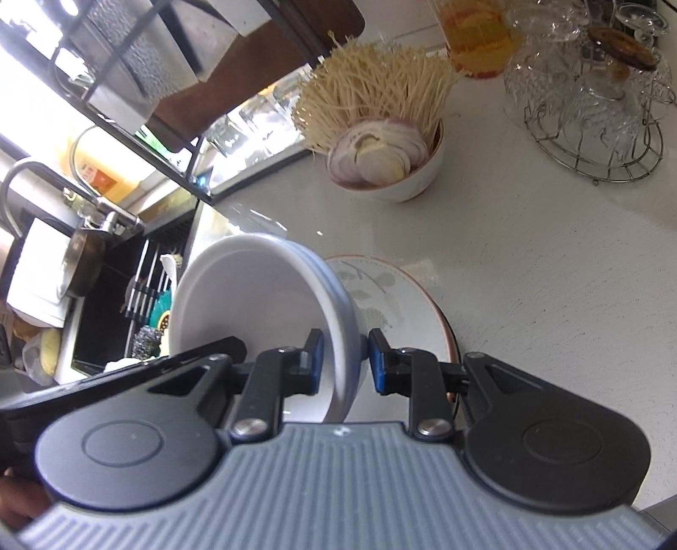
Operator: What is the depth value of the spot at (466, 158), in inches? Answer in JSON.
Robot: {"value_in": 11.8}
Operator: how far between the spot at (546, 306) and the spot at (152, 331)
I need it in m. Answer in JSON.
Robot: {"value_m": 0.651}
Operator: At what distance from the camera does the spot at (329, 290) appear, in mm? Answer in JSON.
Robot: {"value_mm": 114}
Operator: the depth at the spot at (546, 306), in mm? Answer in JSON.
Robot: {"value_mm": 207}
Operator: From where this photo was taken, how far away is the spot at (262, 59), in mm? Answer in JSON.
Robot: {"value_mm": 356}
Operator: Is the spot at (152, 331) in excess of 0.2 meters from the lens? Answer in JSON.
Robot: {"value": true}
